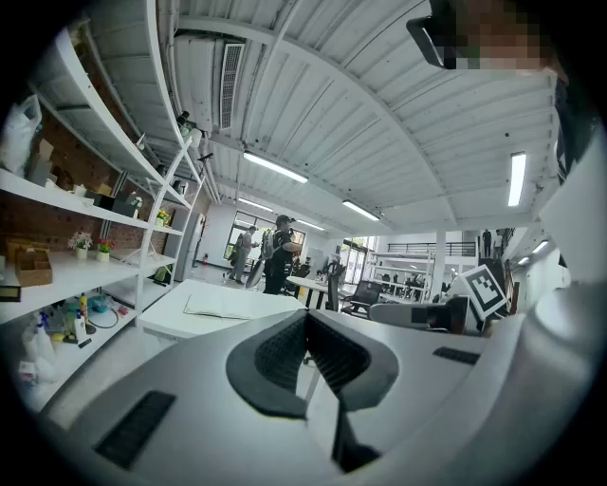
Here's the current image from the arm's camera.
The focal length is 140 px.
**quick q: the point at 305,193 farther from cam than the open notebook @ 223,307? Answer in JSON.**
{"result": true}

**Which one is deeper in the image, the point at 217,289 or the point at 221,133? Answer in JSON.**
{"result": "point at 221,133"}

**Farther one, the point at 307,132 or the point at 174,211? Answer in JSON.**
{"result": "point at 174,211"}

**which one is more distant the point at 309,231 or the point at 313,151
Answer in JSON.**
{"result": "point at 309,231"}

